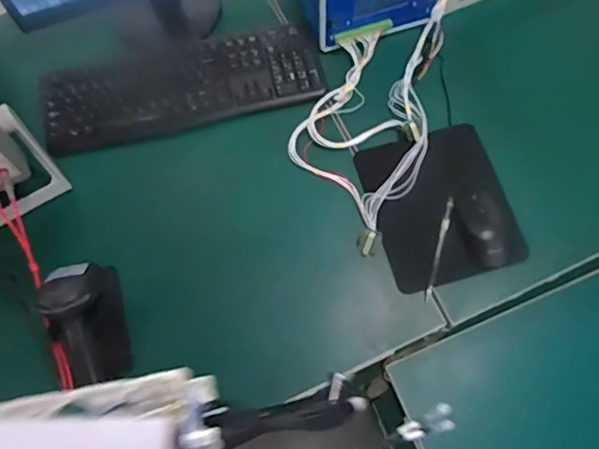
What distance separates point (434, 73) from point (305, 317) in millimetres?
445

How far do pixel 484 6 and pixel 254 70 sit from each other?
41.8 cm

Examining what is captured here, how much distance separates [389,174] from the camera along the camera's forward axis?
798 mm

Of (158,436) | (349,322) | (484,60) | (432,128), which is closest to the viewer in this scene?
(158,436)

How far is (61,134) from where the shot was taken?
82.6 cm

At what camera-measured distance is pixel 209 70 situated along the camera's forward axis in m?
0.857

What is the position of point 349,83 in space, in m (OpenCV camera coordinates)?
(0.081, -0.225, 0.846)

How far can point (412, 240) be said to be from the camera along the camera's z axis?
75.4 centimetres

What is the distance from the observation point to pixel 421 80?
0.853 metres

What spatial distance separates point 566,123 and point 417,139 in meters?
0.393

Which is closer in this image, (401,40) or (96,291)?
(96,291)

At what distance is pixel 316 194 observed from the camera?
0.798 meters

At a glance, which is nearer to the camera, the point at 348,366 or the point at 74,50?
the point at 348,366

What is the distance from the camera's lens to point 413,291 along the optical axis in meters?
0.725

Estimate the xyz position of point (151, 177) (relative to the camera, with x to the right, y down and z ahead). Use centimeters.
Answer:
(-22.4, -7.1, 82.7)

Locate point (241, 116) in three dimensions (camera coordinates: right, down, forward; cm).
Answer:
(-8.9, -16.8, 83.2)

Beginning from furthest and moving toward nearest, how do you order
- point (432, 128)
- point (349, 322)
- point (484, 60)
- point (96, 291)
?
point (484, 60)
point (432, 128)
point (349, 322)
point (96, 291)

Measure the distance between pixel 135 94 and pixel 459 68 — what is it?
53.2 cm

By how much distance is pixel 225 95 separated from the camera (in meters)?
0.839

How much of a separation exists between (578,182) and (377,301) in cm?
40.8

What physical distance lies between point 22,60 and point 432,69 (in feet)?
2.259

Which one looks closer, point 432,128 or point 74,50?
point 432,128

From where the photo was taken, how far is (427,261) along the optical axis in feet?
2.421
